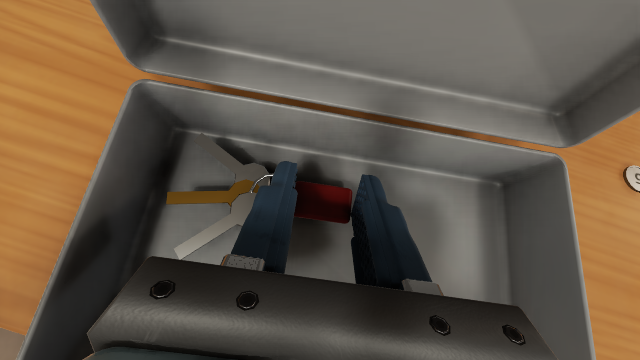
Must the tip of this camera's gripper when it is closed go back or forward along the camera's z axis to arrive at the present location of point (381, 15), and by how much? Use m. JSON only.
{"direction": "back", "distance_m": 0.028}

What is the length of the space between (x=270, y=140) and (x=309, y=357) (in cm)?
15.6

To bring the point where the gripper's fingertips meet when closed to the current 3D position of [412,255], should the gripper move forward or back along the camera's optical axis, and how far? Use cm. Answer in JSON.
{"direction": "back", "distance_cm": 5.9}

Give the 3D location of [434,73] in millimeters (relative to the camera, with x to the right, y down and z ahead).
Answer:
(64, -60, 150)

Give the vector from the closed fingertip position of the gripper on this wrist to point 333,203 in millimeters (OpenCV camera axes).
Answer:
(5, 8, 5)

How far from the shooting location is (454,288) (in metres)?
0.177

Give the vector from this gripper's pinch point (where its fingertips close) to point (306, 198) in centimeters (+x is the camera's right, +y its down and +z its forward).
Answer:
(-1.1, 0.5, 0.4)

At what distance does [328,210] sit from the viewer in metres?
0.157

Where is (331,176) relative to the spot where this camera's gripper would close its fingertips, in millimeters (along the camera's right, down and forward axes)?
(5, -8, 37)

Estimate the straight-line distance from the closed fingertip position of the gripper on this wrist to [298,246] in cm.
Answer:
4.6

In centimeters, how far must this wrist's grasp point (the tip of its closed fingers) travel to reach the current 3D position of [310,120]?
4.1

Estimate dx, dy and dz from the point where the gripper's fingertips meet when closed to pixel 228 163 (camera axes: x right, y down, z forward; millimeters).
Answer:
(-59, -16, 10)

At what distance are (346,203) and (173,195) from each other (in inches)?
3.97

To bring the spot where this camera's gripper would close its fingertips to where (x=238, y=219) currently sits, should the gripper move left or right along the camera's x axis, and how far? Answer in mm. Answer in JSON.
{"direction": "left", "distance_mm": 50}

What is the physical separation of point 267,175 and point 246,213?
0.084 feet

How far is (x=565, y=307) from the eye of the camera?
0.466 feet

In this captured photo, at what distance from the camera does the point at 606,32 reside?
12.0cm

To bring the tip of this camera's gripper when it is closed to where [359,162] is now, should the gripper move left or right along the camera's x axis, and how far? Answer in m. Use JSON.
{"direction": "right", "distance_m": 0.026}

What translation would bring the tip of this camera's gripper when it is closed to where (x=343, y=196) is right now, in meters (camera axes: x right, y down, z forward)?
(0.011, 0.004, 0.007)

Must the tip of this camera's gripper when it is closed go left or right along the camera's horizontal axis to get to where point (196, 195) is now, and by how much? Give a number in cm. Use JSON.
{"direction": "left", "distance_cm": 7.5}
